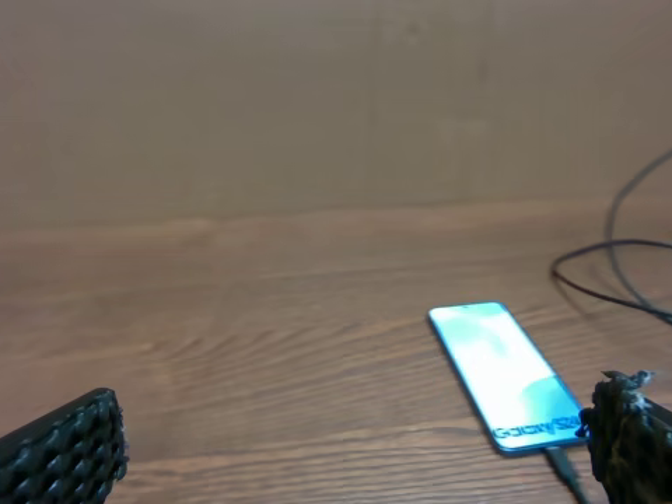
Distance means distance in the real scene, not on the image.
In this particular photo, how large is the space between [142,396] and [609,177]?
70.2 cm

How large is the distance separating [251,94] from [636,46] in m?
0.516

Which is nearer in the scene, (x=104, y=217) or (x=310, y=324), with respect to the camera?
(x=310, y=324)

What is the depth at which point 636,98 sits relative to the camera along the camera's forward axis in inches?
25.03

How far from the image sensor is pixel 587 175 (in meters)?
0.683

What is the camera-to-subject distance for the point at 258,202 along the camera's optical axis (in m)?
0.623

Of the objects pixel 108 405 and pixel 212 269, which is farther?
pixel 212 269

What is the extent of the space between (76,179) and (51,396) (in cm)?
32.0

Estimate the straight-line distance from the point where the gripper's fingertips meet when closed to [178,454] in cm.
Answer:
25.6

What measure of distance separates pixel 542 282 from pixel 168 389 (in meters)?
0.382

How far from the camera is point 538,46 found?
0.581 m

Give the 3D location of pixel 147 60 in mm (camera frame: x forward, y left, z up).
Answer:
(522, 215, 219)

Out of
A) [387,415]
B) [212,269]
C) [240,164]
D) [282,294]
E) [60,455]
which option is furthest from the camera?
[240,164]

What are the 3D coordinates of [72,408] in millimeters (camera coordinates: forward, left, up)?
(81, 47, -28)

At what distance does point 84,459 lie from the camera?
82mm

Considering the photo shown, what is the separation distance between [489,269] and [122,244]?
0.434 metres

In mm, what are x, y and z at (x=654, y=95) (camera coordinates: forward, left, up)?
(637, -456, 224)

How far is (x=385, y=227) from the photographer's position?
593 millimetres

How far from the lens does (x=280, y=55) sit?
54.1 centimetres

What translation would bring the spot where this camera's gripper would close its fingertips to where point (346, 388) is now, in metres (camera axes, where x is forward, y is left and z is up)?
(0.260, -0.007, -0.073)

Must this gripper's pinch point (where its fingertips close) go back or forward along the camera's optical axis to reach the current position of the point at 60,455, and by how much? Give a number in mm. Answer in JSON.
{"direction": "back", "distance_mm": 20}

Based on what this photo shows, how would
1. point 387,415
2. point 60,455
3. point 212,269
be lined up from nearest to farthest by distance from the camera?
1. point 60,455
2. point 387,415
3. point 212,269

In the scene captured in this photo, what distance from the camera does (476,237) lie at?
0.570 meters

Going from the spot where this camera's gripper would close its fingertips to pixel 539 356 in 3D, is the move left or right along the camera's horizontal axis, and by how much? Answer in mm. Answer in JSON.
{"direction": "right", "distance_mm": 169}

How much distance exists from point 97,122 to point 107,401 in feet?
1.794

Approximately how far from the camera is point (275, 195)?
2.042 feet

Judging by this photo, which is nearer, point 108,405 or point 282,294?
point 108,405
